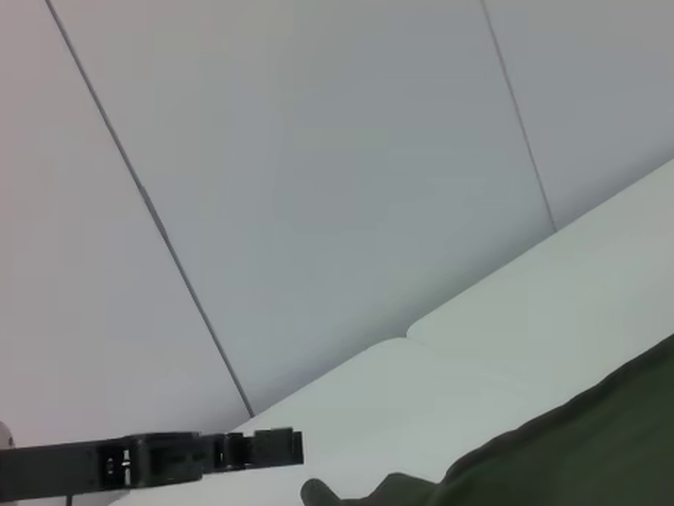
Query: Give the depth of the spot at pixel (21, 24) relative to the camera.
Result: 71.3 cm.
Query: Checking: how far is the spot at pixel (361, 184) from the spot at pixel (126, 230)?
Result: 22.5 cm.
Query: Estimate the true distance between the spot at pixel (53, 369) and the spot at pixel (32, 335).
Result: 3.3 cm.
Query: distance from camera to the spot at pixel (361, 184)?
Result: 85.5 cm.
Query: How far is the spot at pixel (53, 369) from where the picture was taken?
Result: 75.4 cm.
Query: Give the depth of the spot at pixel (193, 47) relative to the camera.
Result: 77.1 cm.
Query: distance from camera to the spot at pixel (126, 230)?
Result: 76.6 cm.
Query: Along the viewing direction, how far away is the spot at pixel (32, 335)?
Result: 74.4 cm.
